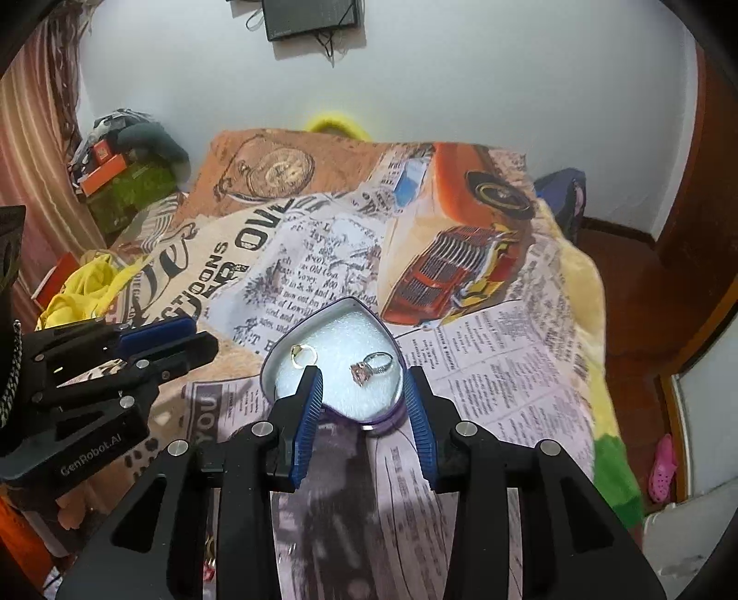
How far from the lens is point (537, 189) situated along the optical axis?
1.053 metres

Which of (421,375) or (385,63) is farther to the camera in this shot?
(385,63)

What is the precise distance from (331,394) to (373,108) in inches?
50.37

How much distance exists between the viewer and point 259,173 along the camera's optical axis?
48.4cm

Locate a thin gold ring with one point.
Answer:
(305, 354)

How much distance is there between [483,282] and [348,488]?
22.1 centimetres

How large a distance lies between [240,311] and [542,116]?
1433 mm

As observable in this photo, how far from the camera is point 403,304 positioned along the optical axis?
247 millimetres

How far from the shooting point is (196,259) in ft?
1.012

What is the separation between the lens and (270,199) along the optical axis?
0.461m

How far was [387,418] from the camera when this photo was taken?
162 mm

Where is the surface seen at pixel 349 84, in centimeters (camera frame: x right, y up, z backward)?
(-4.5, 96.4, -97.2)

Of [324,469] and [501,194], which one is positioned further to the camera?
[501,194]

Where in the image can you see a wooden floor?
(641, 286)

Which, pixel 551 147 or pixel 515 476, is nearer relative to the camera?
pixel 515 476

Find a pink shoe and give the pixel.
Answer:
[662, 466]

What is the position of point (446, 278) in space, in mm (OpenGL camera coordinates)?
(82, 26, -260)

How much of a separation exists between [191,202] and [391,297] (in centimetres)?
51.6

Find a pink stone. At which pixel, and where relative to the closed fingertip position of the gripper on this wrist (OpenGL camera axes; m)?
(359,374), offset (-0.001, -0.010, -0.060)

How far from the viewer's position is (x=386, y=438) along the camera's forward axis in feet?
0.579

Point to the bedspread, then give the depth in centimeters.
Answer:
(485, 333), 21.8 centimeters

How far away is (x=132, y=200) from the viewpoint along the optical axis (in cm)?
107.6

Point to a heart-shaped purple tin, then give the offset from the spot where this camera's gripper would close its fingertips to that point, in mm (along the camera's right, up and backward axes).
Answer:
(277, 365), offset (-61, -7, -71)
